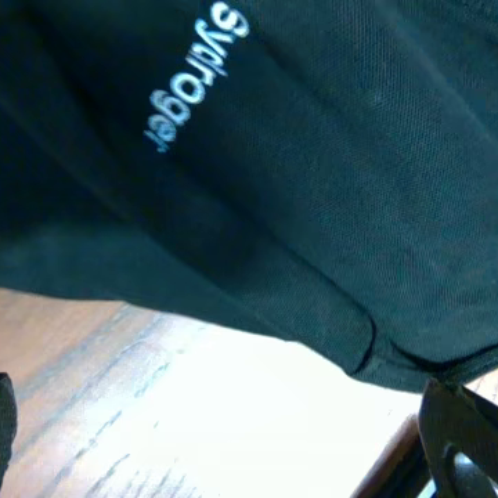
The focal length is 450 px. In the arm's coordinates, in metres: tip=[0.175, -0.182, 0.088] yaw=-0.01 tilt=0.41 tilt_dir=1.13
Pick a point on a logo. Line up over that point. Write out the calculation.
Logo: pixel (172, 103)
Going straight down, the gripper lands at: (174, 316)
Offset right in the image ≈ -0.005 m
Offset up in the image ≈ 0.077 m
Image right, in the arm's axes = (cos(yaw), sin(yaw)) = (cos(-0.01), sin(-0.01)) = (1.000, -0.010)
Image up, in the arm's axes = (-sin(yaw), cos(yaw)) = (0.010, 1.000)
Move = offset right × image right + offset up × image up = -0.005 × (1.000, -0.010) + 0.077 × (0.010, 1.000) = (-0.004, 0.077) m
Target = tip + move = (0.175, -0.182) + (-0.004, 0.077) = (0.171, -0.105) m
Distance to move = √((-0.004)² + 0.077²) = 0.077 m
Lined up already (within 0.02 m)? 0.077 ≥ 0.02, so no
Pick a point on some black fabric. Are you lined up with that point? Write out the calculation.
Black fabric: pixel (383, 206)
Going straight down, the gripper lands at: (174, 316)
Offset right in the image ≈ 0.064 m
Offset up in the image ≈ 0.046 m
Image right, in the arm's axes = (cos(yaw), sin(yaw)) = (cos(-0.01), sin(-0.01)) = (1.000, -0.010)
Image up, in the arm's axes = (-sin(yaw), cos(yaw)) = (0.010, 1.000)
Move = offset right × image right + offset up × image up = 0.064 × (1.000, -0.010) + 0.046 × (0.010, 1.000) = (0.064, 0.045) m
Target = tip + move = (0.175, -0.182) + (0.064, 0.045) = (0.239, -0.137) m
Distance to move = √(0.064² + 0.045²) = 0.078 m
Lined up (within 0.02 m)? 0.078 ≥ 0.02, so no
